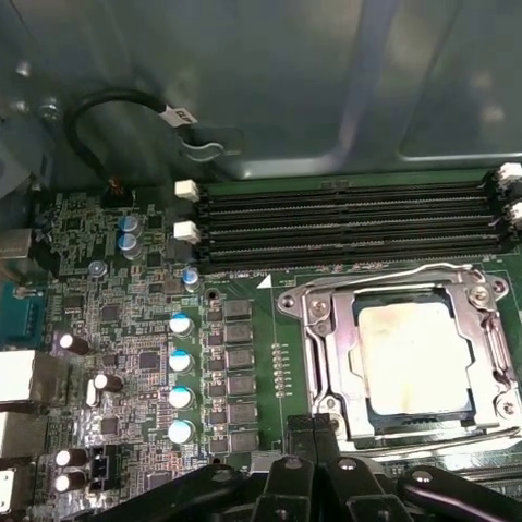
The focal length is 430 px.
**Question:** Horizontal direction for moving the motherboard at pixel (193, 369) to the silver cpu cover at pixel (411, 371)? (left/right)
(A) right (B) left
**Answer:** A

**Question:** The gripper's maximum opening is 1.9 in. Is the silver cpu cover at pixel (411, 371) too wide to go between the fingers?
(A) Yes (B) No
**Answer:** A

